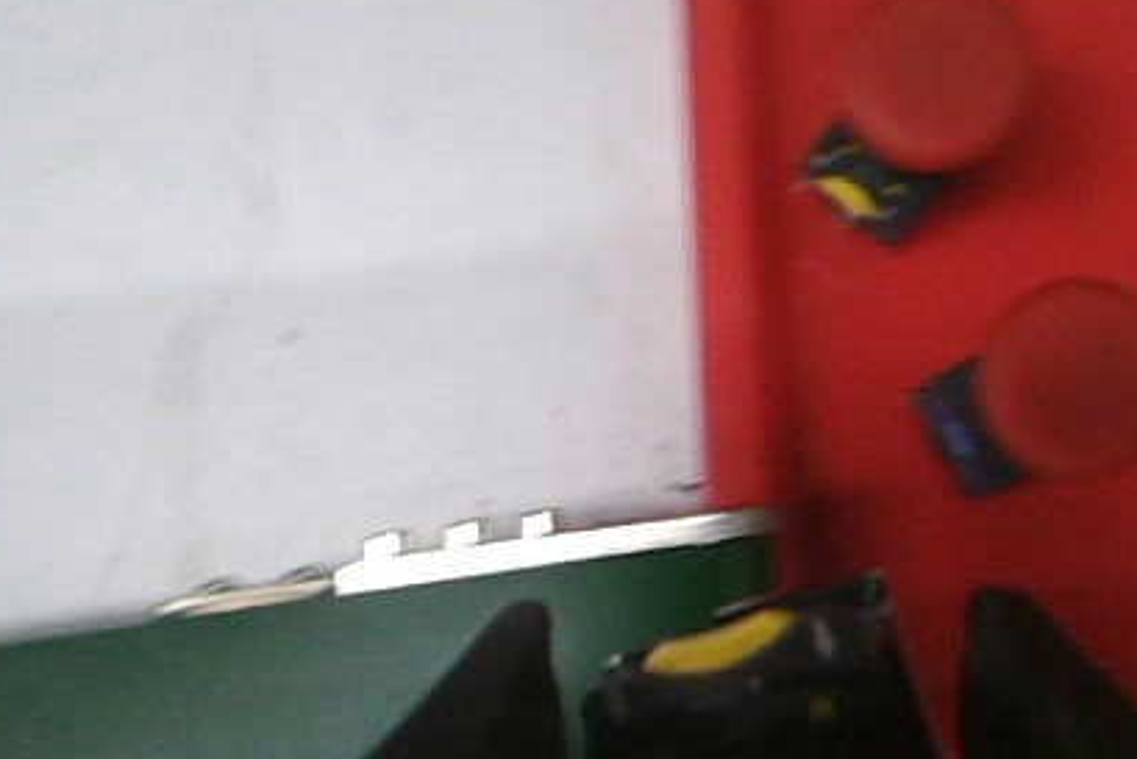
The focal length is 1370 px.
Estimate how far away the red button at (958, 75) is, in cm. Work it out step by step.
Actual span: about 3.7 cm
Endpoints: (843, 75), (1035, 75)
Span in the image = 1035 - 843 = 192 px
Depth = focal length * actual span / span in the image = 1370 * 3.7 / 192 = 26.4 cm
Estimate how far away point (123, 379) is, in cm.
32.1
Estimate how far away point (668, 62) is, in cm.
34.1
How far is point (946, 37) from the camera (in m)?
0.26
